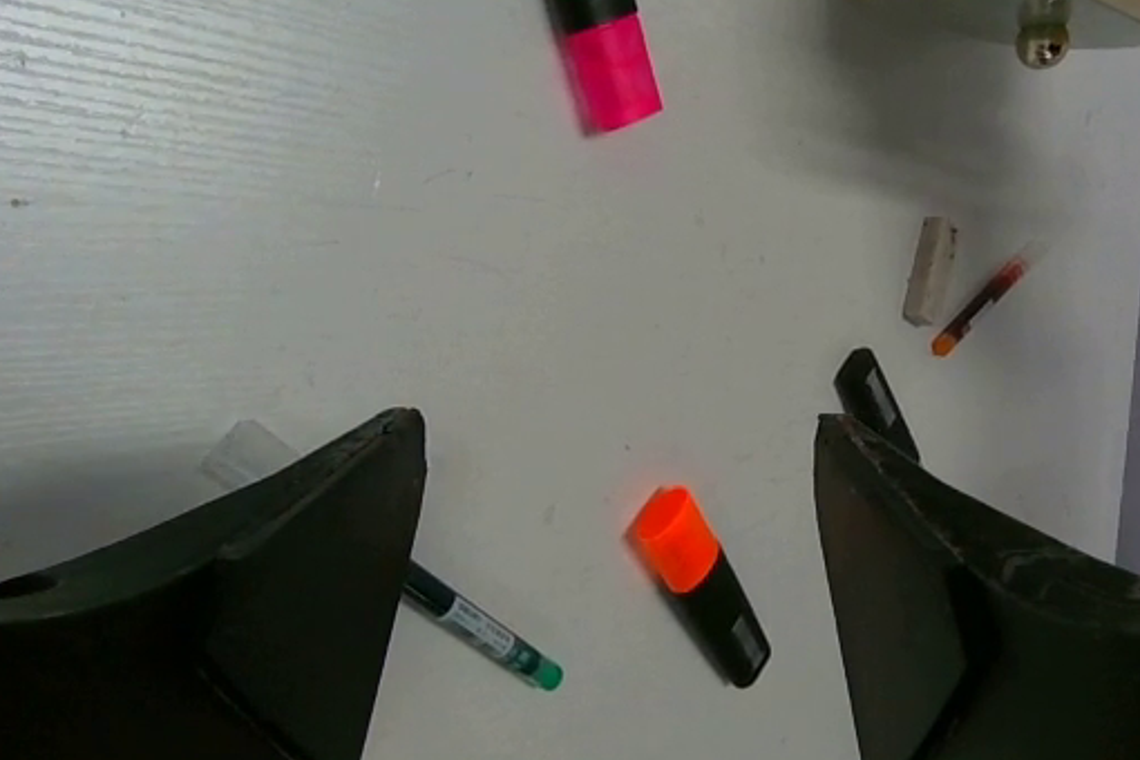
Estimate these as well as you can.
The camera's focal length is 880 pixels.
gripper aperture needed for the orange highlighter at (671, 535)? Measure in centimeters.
2.6 cm
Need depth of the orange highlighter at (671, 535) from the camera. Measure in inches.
12.4 in
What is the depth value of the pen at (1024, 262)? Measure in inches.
21.9 in
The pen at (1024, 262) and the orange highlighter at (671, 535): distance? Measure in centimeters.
35.4 cm
